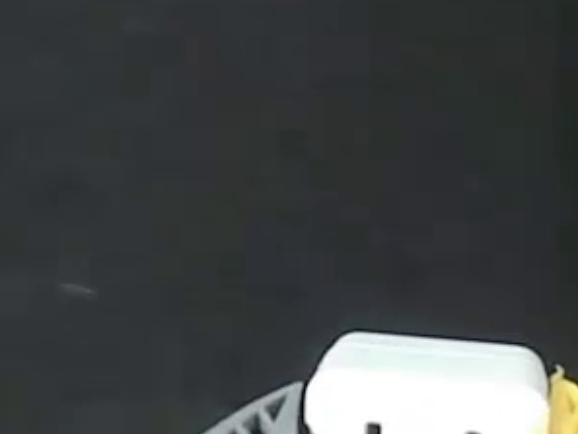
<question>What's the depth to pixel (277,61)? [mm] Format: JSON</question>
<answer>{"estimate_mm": 297}</answer>
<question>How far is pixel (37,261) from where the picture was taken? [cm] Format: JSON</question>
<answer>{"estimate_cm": 30.8}</answer>
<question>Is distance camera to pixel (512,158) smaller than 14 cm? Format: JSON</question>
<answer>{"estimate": false}</answer>
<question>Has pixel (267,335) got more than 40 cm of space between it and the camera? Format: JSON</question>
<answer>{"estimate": false}</answer>
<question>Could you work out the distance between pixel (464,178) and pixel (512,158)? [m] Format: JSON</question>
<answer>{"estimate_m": 0.017}</answer>
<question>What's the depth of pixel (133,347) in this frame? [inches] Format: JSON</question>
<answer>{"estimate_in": 11.8}</answer>
